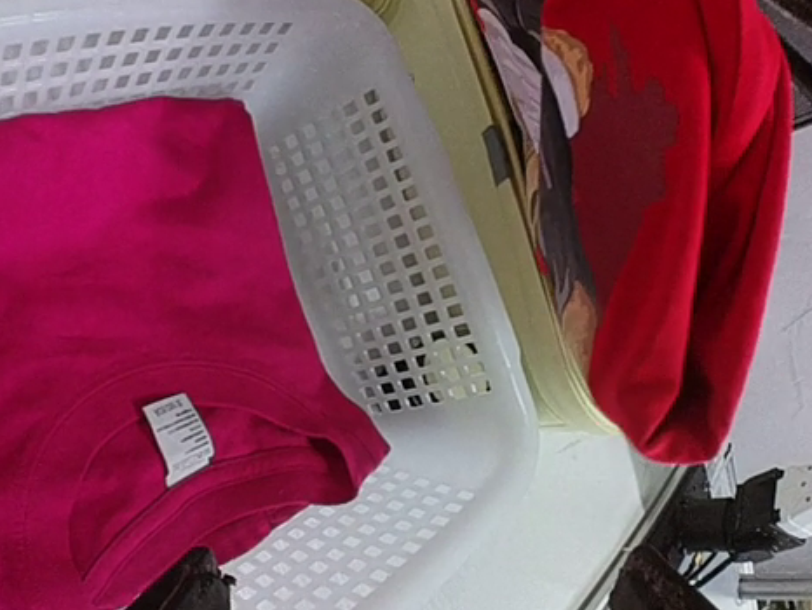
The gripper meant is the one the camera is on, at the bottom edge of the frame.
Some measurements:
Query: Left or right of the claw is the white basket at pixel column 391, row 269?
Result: left
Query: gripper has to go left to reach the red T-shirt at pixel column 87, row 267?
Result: Yes
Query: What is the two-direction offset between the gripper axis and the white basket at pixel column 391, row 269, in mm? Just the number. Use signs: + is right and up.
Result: (-18, -40)
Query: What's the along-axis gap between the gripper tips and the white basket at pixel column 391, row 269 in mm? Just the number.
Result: 216
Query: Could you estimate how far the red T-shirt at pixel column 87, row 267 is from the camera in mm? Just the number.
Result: 229
